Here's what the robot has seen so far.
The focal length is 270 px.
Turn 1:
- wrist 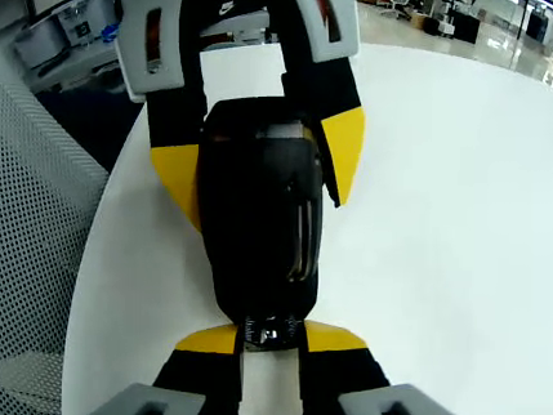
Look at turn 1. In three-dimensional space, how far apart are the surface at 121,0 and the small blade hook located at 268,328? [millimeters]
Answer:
153 mm
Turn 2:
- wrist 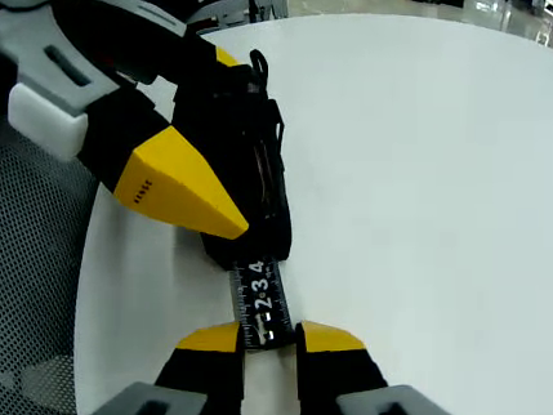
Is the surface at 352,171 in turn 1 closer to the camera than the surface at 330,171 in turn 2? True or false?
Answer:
true
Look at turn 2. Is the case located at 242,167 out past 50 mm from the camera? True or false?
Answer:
true
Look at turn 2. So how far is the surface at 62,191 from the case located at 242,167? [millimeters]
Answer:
188 mm
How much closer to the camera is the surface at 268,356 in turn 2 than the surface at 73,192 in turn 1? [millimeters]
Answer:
59 mm
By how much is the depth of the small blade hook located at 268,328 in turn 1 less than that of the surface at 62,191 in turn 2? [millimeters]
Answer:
72 mm
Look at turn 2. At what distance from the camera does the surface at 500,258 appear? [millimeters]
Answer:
131 mm
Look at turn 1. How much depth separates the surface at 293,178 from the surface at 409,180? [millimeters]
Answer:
102 mm
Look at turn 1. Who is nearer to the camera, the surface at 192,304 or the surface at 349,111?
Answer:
the surface at 349,111
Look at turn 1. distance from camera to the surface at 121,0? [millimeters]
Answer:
73 mm
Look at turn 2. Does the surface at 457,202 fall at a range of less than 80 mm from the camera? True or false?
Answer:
false
